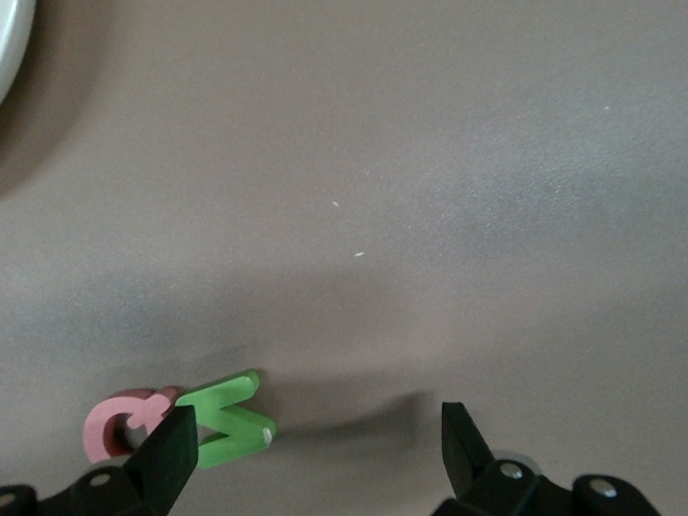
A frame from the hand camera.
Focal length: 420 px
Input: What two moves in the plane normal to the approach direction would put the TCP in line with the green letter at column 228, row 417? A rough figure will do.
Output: left 3 centimeters, down 0 centimeters
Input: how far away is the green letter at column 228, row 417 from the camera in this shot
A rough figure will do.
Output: 16 centimeters
